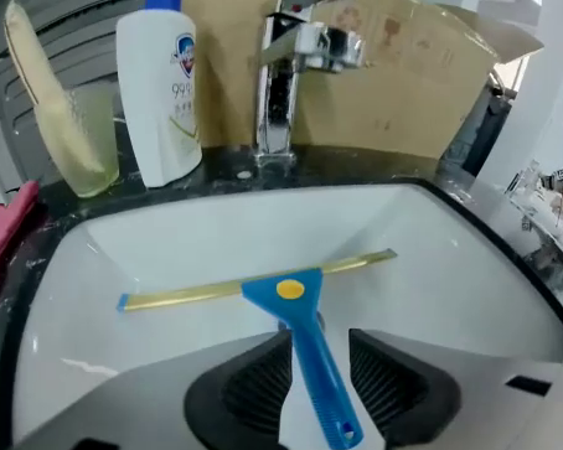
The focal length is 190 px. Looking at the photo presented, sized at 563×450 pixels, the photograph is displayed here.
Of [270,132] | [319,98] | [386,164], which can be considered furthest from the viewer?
[386,164]

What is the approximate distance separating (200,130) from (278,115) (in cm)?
11.1

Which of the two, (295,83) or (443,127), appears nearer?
(295,83)

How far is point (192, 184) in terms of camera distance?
0.551 feet

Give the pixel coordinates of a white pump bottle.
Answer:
(160, 86)

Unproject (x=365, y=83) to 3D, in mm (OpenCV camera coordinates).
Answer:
(108, -204, 215)

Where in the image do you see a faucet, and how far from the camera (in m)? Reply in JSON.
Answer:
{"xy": [279, 86], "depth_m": 0.164}

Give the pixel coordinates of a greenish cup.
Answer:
(87, 149)

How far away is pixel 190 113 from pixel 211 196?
80 millimetres

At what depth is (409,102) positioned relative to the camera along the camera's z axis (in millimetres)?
237

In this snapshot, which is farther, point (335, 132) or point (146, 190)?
point (335, 132)

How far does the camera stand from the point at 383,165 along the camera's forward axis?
0.833 ft

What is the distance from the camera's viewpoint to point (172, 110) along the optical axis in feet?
0.444

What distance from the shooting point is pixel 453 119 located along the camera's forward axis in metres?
0.268

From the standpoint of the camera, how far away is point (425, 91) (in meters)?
0.220

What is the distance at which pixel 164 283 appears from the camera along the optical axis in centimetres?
16.9

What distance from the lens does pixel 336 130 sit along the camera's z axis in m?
0.271

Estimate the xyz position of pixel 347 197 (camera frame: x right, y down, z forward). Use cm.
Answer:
(7.5, -3.2, 20.4)

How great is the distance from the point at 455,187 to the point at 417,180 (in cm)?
9.3

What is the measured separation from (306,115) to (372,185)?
137mm
